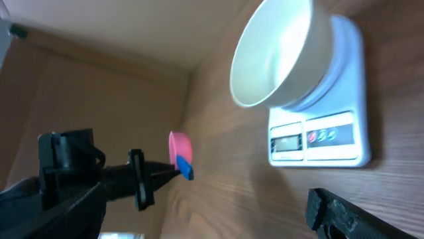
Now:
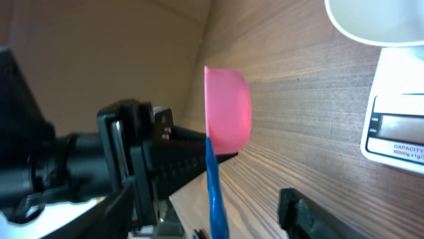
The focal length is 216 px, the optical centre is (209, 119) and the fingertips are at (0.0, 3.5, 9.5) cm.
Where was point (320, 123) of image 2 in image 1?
[254, 152]
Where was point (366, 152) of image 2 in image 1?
[272, 161]
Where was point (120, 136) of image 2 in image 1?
[138, 162]
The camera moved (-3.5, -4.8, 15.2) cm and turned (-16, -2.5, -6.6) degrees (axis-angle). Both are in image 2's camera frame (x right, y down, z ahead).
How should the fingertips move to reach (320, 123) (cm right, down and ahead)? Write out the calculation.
Same point in image 1: (254, 152)
Lens distortion: small
Without the rotation = (254, 152) rotated by (16, 2.5, 6.6) degrees = (263, 97)
Parallax in x = 263 - 320 = -57 px
Pixels from centre = 263 - 209 = 54 px
Depth = (focal length * move right - pixels from centre * move ahead) / parallax = (216 * (-3.5) - 54 * 15.2) / (-57) = (-756 - 820.8) / (-57) = -1576.8 / (-57) = 27.7 cm
Right of the camera: about 14.4 cm
Down from the camera: about 0.6 cm
Offset = (right, down, depth) - fingertips = (14.4, 0.6, 27.7) - (0.0, 3.5, 9.5) = (14.4, -2.9, 18.2) cm
Between the fingers? no
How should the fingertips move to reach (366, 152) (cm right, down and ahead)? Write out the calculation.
Same point in image 1: (272, 161)
Lens distortion: small
Without the rotation = (272, 161) rotated by (16, 2.5, 6.6) degrees = (279, 108)
Parallax in x = 279 - 366 = -87 px
Pixels from centre = 279 - 209 = 70 px
Depth = (focal length * move right - pixels from centre * move ahead) / parallax = (216 * (-3.5) - 70 * 15.2) / (-87) = (-756 - 1064) / (-87) = -1820 / (-87) = 20.9 cm
Right of the camera: about 15.4 cm
Down from the camera: about 3.2 cm
Offset = (right, down, depth) - fingertips = (15.4, 3.2, 20.9) - (0.0, 3.5, 9.5) = (15.4, -0.3, 11.4) cm
Between the fingers? no
